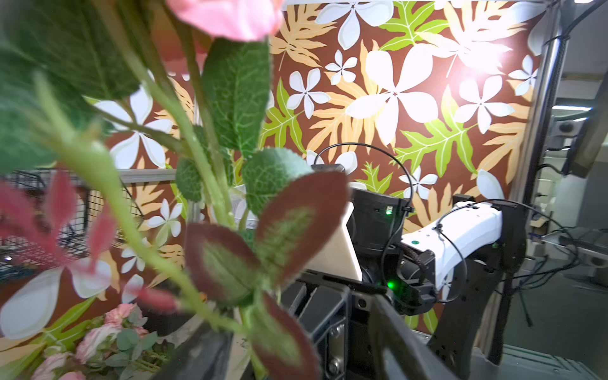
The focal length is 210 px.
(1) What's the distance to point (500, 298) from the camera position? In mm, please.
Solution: Depth: 595 millimetres.
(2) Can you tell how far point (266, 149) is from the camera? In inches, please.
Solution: Close to 3.2 inches.
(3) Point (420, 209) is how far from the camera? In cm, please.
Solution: I'd estimate 65.7 centimetres.
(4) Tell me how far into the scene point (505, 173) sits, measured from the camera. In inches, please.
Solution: Close to 23.7 inches.
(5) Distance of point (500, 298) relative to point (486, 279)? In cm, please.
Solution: Just about 37.2 centimetres.
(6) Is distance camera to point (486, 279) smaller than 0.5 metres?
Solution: Yes.
